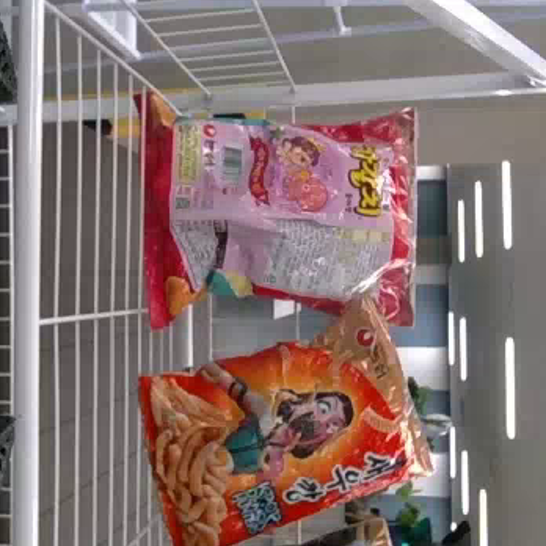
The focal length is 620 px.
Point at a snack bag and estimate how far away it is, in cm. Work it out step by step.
Location: (265, 440)
Opposite edges: (153, 473), (406, 382)
Size in the image = √((406 − 153)² + (473 − 382)²) = 269 px
Actual size ≈ 20.2 cm
Depth = focal length × actual size ÷ size in the image = 620 × 20.2 ÷ 269 = 46.6 cm
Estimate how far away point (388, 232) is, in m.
0.480
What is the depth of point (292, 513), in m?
0.483
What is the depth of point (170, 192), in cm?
44.6
